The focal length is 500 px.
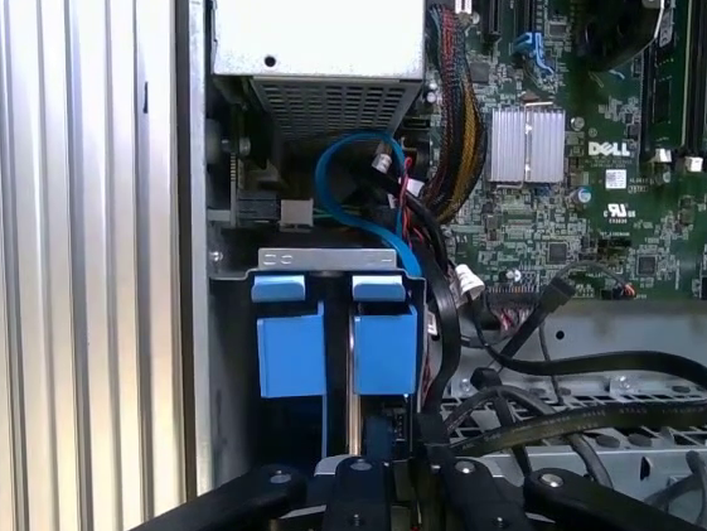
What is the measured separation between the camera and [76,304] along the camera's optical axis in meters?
0.308

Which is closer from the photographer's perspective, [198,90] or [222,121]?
[198,90]

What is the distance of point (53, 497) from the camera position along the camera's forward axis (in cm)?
31.0

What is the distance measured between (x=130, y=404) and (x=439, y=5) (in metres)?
0.284

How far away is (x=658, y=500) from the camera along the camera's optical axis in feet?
0.704

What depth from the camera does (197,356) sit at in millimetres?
146

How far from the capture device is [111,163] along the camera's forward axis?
307mm

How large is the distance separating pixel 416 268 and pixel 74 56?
25.2cm

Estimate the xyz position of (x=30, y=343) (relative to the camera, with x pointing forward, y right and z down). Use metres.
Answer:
(0.307, -0.199, 0.048)

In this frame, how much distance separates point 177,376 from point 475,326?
0.189 m

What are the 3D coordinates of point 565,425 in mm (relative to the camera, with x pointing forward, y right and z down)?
(181, 79, 60)

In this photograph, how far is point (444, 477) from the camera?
110 mm

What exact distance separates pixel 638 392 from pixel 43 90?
41.6 cm

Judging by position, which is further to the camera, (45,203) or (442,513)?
(45,203)

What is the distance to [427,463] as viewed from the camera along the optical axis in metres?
0.122

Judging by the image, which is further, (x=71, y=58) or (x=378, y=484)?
(x=71, y=58)

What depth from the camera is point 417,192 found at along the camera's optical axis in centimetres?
25.0
